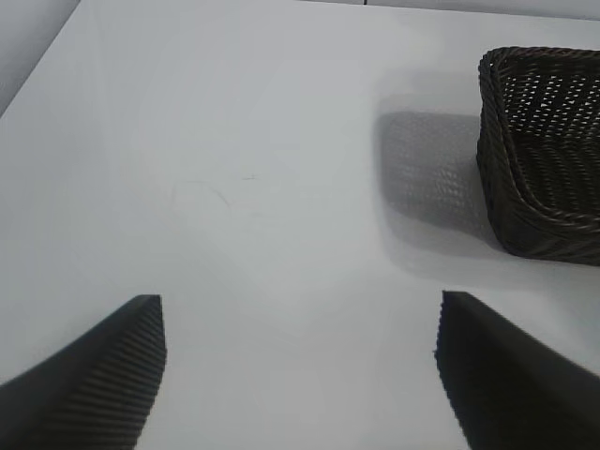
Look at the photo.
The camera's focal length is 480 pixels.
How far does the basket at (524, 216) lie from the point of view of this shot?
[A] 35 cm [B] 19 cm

A

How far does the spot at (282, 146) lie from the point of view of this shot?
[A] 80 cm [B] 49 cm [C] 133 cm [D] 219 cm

B

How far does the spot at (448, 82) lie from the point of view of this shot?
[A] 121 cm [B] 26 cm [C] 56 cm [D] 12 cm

C

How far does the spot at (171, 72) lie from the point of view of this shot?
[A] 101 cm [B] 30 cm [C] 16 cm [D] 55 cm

D

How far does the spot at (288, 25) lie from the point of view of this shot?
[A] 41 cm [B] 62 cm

B

